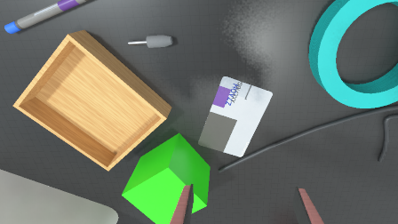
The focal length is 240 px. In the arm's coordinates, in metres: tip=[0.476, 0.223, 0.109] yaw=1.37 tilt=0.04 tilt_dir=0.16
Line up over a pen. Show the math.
Pen: pixel (64, 4)
Where the gripper would land: (235, 111)
Error right in the picture ≈ -0.146 m
Error up in the picture ≈ 0.098 m
Picture right, in the arm's axes = (cos(yaw), sin(yaw)) = (cos(1.37), sin(1.37)) = (0.199, 0.980)
Picture up, in the arm's axes = (-sin(yaw), cos(yaw)) = (-0.980, 0.199)
Move = error right × picture right + error up × picture up = -0.146 × (0.199, 0.980) + 0.098 × (-0.980, 0.199) = (-0.125, -0.124) m
New position = tip + move = (0.476, 0.223) + (-0.125, -0.124) = (0.351, 0.099) m
Length of the move = √((-0.125)² + (-0.124)²) = 0.176 m
Lined up already (within 0.02 m)? 0.176 ≥ 0.02, so no
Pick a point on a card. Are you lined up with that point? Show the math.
Card: pixel (234, 116)
Where the gripper would land: (235, 111)
Error right in the picture ≈ -0.001 m
Error up in the picture ≈ -0.007 m
Picture right, in the arm's axes = (cos(yaw), sin(yaw)) = (cos(1.37), sin(1.37)) = (0.199, 0.980)
Picture up, in the arm's axes = (-sin(yaw), cos(yaw)) = (-0.980, 0.199)
Move = error right × picture right + error up × picture up = -0.001 × (0.199, 0.980) + (-0.007) × (-0.980, 0.199) = (0.007, -0.002) m
New position = tip + move = (0.476, 0.223) + (0.007, -0.002) = (0.483, 0.221) m
Length of the move = √(0.007² + (-0.002)²) = 0.007 m
Lined up (within 0.02 m)? 0.007 < 0.02, so yes
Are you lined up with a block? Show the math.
Block: pixel (168, 180)
Where the gripper would land: (235, 111)
Error right in the picture ≈ -0.062 m
Error up in the picture ≈ -0.043 m
Picture right, in the arm's axes = (cos(yaw), sin(yaw)) = (cos(1.37), sin(1.37)) = (0.199, 0.980)
Picture up, in the arm's axes = (-sin(yaw), cos(yaw)) = (-0.980, 0.199)
Move = error right × picture right + error up × picture up = -0.062 × (0.199, 0.980) + (-0.043) × (-0.980, 0.199) = (0.030, -0.069) m
New position = tip + move = (0.476, 0.223) + (0.030, -0.069) = (0.506, 0.154) m
Length of the move = √(0.030² + (-0.069)²) = 0.075 m
Lined up (within 0.02 m)? 0.075 ≥ 0.02, so no
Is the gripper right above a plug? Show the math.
Plug: pixel (154, 41)
Where the gripper would land: (235, 111)
Error right in the picture ≈ -0.075 m
Error up in the picture ≈ 0.071 m
Picture right, in the arm's axes = (cos(yaw), sin(yaw)) = (cos(1.37), sin(1.37)) = (0.199, 0.980)
Picture up, in the arm's axes = (-sin(yaw), cos(yaw)) = (-0.980, 0.199)
Move = error right × picture right + error up × picture up = -0.075 × (0.199, 0.980) + 0.071 × (-0.980, 0.199) = (-0.085, -0.059) m
New position = tip + move = (0.476, 0.223) + (-0.085, -0.059) = (0.391, 0.164) m
Length of the move = √((-0.085)² + (-0.059)²) = 0.103 m
Lined up (within 0.02 m)? 0.103 ≥ 0.02, so no
